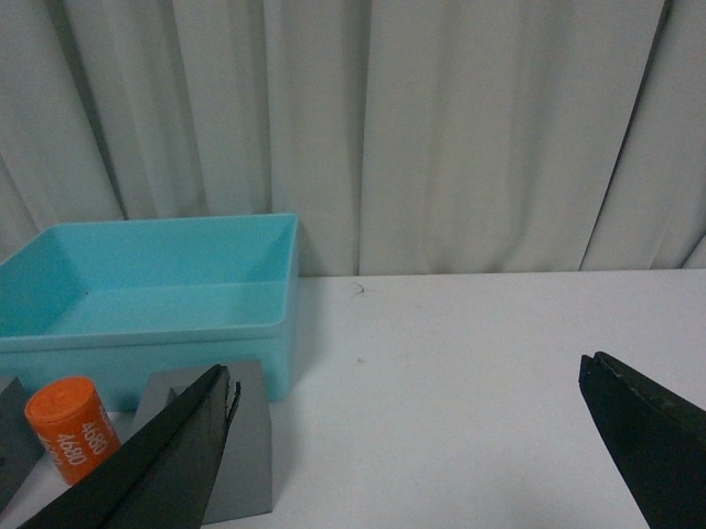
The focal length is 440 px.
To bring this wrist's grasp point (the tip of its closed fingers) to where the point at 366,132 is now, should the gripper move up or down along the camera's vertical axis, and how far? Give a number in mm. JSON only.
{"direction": "up", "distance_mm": 178}

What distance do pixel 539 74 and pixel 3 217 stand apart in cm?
68.8

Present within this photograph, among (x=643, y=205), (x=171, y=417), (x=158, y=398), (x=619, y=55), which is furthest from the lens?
(x=643, y=205)

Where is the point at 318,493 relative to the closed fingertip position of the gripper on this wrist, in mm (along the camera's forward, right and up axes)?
(245, -36, -155)

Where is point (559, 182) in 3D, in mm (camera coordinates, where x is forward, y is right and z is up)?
(543, 256, 109)

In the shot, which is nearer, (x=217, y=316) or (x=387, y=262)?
(x=217, y=316)

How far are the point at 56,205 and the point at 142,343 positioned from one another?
12.05 inches

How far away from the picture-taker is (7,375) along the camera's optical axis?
0.378m

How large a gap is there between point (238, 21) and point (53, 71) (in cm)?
21.1

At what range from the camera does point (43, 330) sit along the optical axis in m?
0.514

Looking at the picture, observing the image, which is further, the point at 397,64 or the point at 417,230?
the point at 417,230

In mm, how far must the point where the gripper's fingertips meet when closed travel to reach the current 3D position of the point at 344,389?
353

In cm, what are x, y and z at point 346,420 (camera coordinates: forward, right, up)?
(40.7, -0.6, -14.0)

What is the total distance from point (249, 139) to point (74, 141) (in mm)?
204

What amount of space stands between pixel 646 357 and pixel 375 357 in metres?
0.298

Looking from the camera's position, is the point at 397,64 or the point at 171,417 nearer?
the point at 171,417

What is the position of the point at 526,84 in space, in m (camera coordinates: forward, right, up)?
(0.491, 0.194, 0.209)

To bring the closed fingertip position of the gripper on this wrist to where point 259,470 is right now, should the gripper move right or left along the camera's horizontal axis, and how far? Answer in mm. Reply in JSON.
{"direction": "left", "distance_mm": 74}

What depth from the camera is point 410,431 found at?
39.6cm

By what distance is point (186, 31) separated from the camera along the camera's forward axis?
44.1 cm

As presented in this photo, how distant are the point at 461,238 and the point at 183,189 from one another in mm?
369

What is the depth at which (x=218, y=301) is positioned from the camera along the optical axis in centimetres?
57.0

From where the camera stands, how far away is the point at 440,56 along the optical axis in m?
0.460

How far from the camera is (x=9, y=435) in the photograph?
34.1 cm

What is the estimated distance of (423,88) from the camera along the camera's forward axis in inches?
18.58

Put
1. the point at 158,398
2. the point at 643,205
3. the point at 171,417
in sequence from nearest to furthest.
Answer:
the point at 171,417 → the point at 158,398 → the point at 643,205

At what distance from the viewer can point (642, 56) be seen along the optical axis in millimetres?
455
